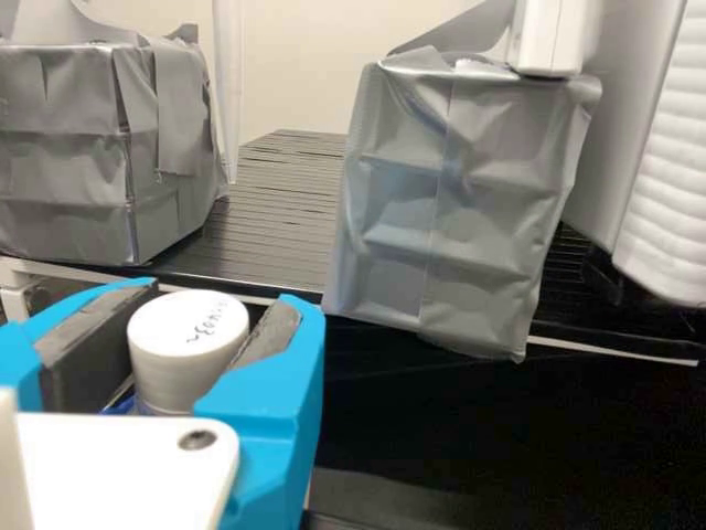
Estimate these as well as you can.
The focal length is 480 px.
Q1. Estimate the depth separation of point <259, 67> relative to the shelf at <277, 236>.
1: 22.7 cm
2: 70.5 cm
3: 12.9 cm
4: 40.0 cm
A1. 4

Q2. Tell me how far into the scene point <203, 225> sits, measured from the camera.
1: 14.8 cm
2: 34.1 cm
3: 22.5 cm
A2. 2

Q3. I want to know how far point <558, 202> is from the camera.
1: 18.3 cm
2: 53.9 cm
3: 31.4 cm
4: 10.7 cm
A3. 1

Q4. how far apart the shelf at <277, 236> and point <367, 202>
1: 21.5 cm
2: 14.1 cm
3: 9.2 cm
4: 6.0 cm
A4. 2

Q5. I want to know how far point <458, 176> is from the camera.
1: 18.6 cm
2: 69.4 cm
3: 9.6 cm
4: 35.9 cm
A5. 1

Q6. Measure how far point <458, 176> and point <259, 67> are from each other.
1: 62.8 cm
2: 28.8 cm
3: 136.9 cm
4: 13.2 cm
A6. 1

